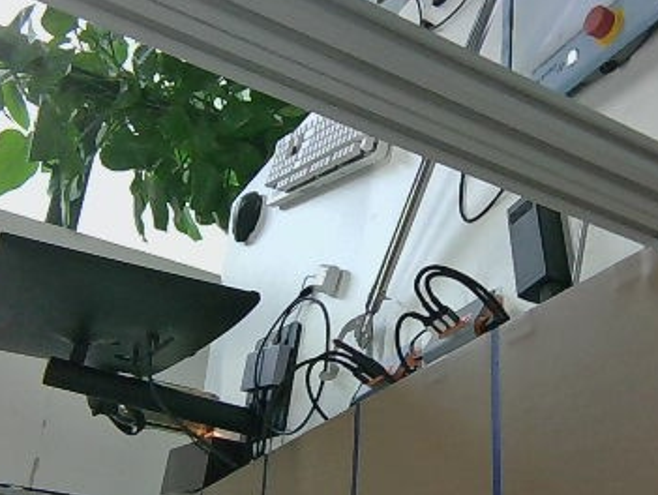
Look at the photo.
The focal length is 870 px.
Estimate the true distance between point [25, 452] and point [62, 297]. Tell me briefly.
As the crow flies, point [25, 452] to point [62, 297] is 155.2 centimetres.
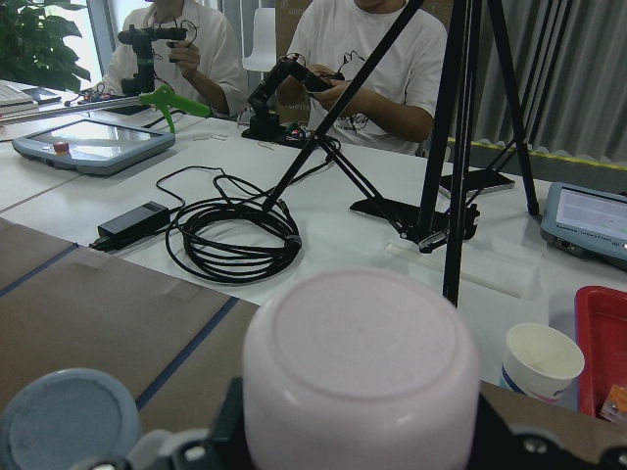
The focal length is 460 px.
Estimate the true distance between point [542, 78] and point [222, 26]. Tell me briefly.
As the crow flies, point [542, 78] to point [222, 26] is 221.3 centimetres.
